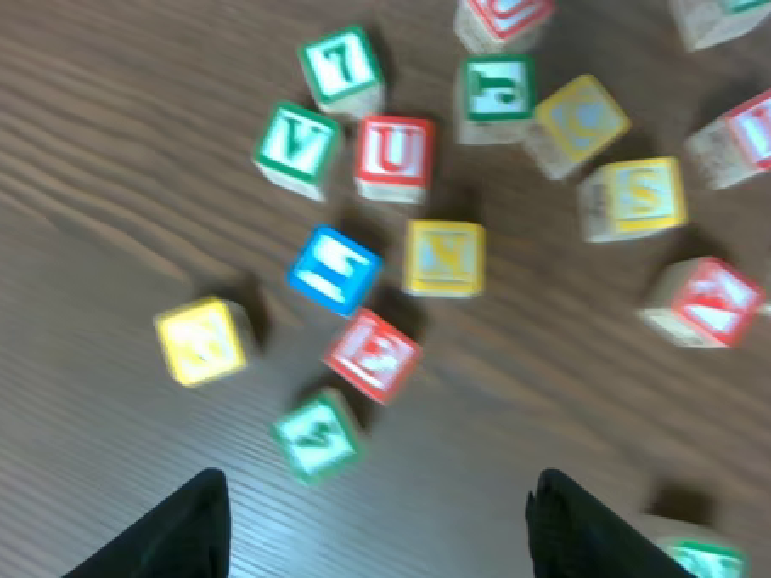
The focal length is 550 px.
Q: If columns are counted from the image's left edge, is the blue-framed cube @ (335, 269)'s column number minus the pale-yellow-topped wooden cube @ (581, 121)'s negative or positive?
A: negative
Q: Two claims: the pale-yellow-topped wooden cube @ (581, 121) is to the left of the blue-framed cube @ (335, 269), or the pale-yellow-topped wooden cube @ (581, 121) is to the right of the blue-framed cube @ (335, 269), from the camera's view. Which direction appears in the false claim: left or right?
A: left
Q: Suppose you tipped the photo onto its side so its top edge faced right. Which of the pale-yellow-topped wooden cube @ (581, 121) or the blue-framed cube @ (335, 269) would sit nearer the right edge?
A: the pale-yellow-topped wooden cube
